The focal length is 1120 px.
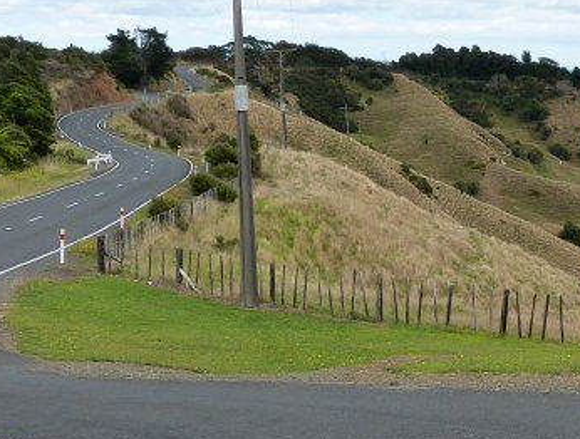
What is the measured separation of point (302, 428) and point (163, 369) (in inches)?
304

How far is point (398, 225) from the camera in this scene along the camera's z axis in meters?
52.7

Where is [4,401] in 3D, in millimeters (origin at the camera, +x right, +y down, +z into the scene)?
(-4337, 2761, 17514)

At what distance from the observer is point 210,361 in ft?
74.7

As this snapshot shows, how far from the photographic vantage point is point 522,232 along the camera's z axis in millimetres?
73211

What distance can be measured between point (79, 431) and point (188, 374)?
6422mm

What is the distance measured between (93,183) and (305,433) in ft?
150

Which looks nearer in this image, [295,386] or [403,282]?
[295,386]

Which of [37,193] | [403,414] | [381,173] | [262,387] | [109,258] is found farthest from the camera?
[381,173]

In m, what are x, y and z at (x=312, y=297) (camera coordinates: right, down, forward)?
(0.68, 2.27, 32.93)

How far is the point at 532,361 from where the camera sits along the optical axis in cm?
2062

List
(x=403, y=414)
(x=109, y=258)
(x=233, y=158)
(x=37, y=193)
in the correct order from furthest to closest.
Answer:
(x=233, y=158)
(x=37, y=193)
(x=109, y=258)
(x=403, y=414)

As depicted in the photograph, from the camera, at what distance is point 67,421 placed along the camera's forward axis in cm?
1577

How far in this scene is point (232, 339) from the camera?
2571cm

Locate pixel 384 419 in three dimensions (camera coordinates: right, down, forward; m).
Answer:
(1.27, 2.67, 15.03)

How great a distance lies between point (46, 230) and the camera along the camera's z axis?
4193 centimetres

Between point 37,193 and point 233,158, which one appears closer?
point 37,193

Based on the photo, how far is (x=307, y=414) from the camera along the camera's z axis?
15651mm

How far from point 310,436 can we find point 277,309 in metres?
16.9

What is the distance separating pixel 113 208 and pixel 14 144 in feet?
58.6

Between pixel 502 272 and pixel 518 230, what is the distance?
2303 cm

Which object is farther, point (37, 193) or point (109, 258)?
point (37, 193)

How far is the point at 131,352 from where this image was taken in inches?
926
